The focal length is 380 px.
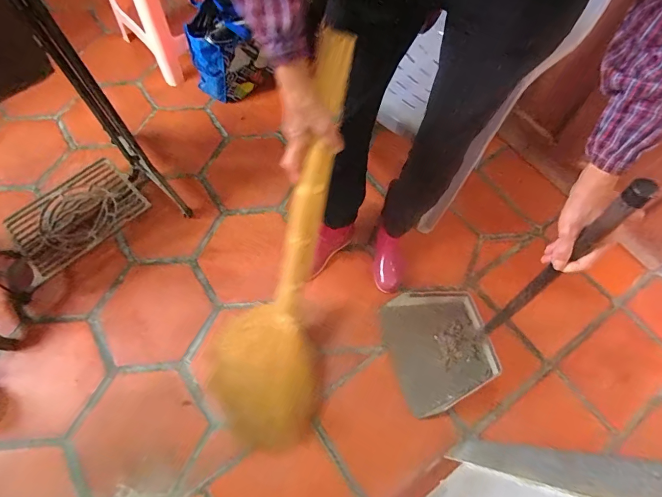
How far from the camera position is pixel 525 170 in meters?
1.089

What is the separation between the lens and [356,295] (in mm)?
986

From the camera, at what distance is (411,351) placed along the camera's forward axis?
0.917m

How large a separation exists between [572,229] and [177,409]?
33.30 inches

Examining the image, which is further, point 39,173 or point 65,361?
point 39,173

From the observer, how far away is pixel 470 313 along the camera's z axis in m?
0.901

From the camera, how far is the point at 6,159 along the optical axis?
108.1 cm

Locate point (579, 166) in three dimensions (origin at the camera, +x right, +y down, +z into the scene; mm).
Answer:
(679, -225, 1018)

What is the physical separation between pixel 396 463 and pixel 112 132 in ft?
3.388

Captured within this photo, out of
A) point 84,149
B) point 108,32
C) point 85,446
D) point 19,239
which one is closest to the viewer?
point 85,446

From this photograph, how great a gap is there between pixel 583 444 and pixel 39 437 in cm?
117.2

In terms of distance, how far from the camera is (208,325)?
91.7cm

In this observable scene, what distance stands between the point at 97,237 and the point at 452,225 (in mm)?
956

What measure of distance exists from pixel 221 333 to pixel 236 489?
0.320 meters

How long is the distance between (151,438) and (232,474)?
0.199m

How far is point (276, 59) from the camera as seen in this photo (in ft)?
1.402

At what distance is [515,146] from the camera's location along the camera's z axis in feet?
3.615

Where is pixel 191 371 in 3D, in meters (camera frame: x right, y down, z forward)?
(-0.322, 0.284, 0.872)

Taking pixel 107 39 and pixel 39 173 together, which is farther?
pixel 107 39

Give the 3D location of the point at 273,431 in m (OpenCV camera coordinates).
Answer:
(-0.119, 0.380, 0.784)

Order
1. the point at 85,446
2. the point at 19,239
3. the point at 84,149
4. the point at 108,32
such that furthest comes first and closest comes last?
the point at 108,32
the point at 84,149
the point at 19,239
the point at 85,446

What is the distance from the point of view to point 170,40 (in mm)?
1146

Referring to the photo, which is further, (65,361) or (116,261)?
(116,261)
